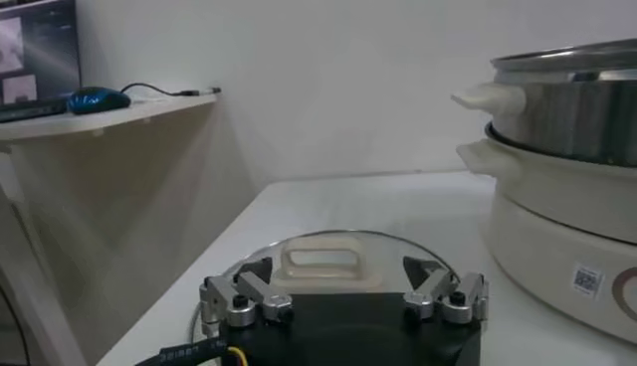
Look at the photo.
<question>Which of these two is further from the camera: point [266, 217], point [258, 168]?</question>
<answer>Point [258, 168]</answer>
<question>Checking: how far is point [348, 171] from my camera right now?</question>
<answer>717 millimeters</answer>
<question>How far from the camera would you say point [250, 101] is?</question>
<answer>709 millimeters</answer>
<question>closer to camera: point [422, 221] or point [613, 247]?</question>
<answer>Point [613, 247]</answer>
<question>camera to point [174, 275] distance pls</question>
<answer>902 millimeters</answer>
